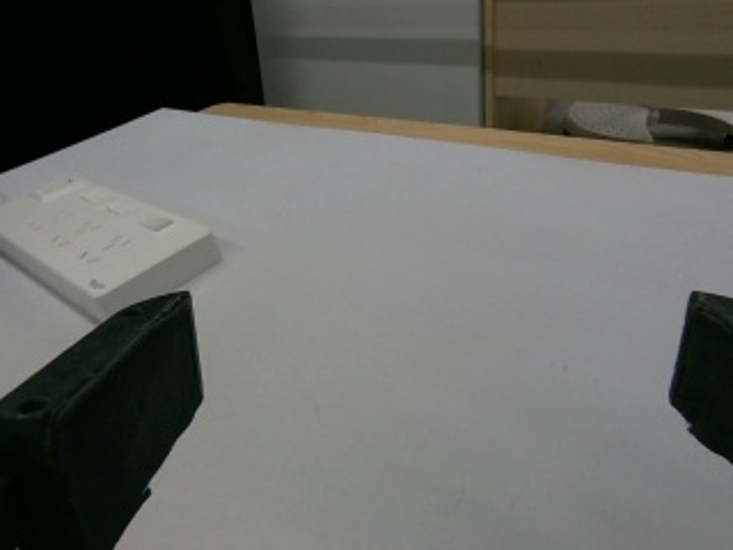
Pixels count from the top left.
- What distance separates point (x=101, y=234) from the camera?
- Along the camera's viewing axis, point (x=101, y=234) is 35.5 cm out.
- Given point (x=656, y=319) and point (x=79, y=390), return the one closer to the camera.
- Between point (x=656, y=319) and point (x=79, y=390), the one closer to the camera is point (x=79, y=390).
- I want to know how far point (x=147, y=150) is from the camera.
- The range from the camera to point (x=147, y=150) is 56.9 cm.
